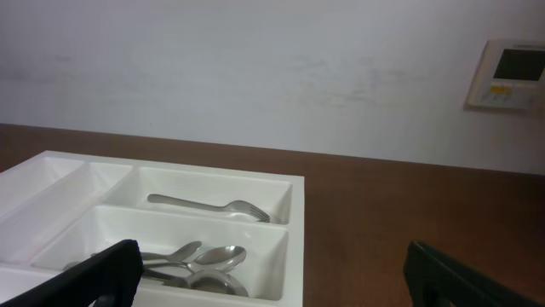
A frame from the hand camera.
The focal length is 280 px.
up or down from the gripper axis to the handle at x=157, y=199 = down
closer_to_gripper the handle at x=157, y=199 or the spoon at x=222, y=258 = spoon
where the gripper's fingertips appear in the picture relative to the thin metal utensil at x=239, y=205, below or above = below
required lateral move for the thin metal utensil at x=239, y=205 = left
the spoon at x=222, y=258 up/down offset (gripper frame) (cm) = down 16.8
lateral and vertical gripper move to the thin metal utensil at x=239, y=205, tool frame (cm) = left 4.7, then down 17.2
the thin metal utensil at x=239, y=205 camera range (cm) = 41.1
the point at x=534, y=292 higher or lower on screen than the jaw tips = lower
